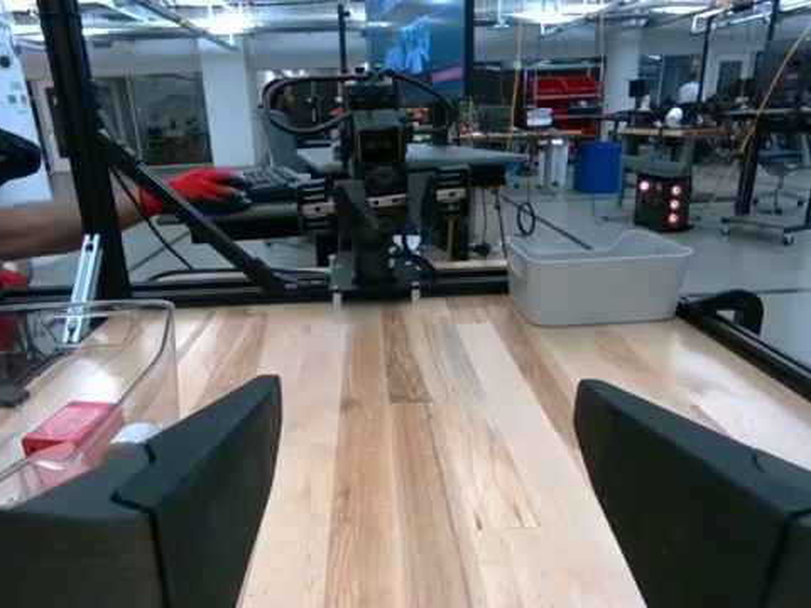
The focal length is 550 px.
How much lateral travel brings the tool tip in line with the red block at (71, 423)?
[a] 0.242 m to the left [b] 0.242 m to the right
a
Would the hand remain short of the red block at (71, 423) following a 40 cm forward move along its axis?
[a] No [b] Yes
a
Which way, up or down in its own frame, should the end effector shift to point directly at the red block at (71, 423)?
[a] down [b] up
a
